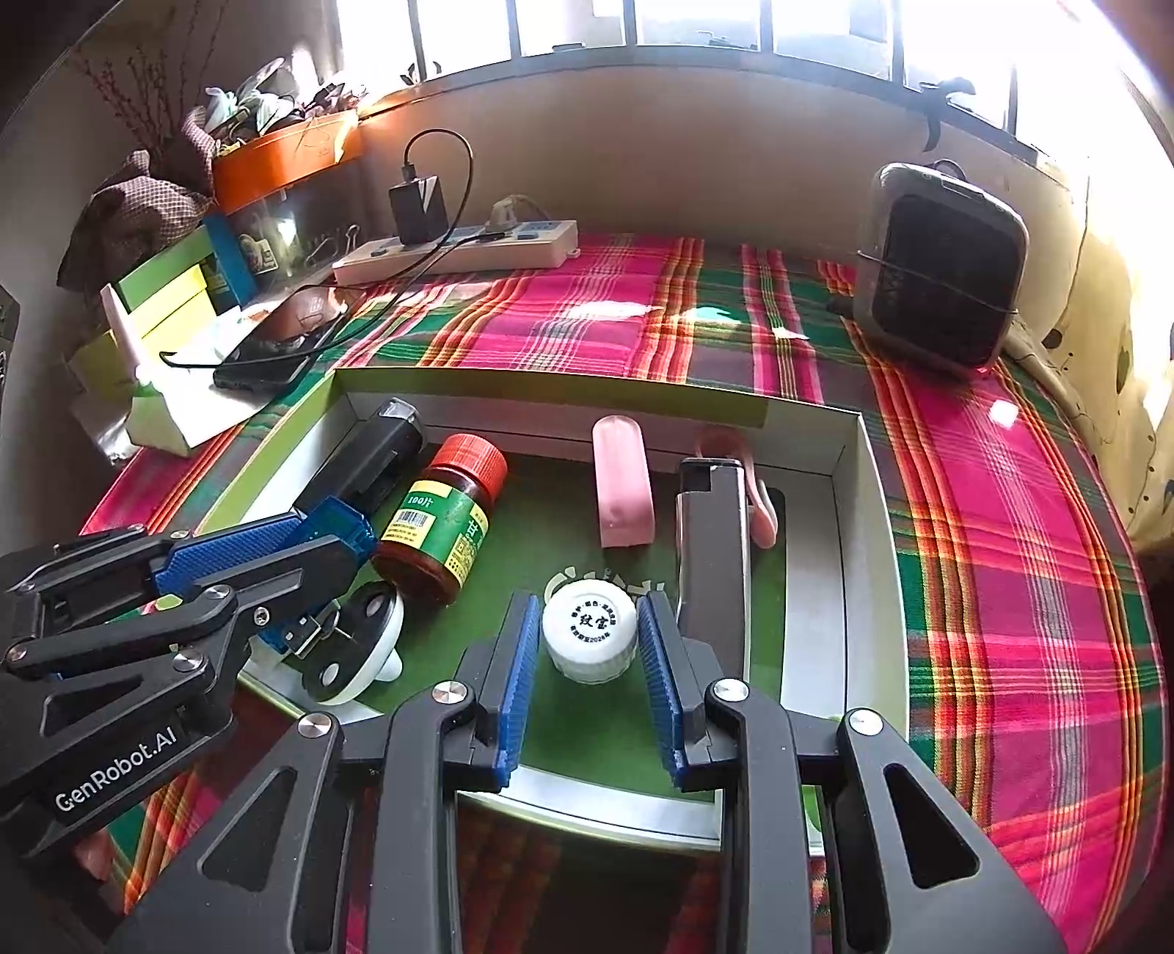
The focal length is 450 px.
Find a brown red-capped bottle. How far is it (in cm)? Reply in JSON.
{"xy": [441, 522], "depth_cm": 13.9}
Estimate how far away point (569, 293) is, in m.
0.31
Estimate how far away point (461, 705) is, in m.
0.07
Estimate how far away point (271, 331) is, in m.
0.28
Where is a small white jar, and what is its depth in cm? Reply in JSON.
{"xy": [591, 635], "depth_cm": 11.7}
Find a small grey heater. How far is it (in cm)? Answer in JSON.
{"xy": [943, 272], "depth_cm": 18.5}
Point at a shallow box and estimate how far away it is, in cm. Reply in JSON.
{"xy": [844, 441], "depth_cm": 15.6}
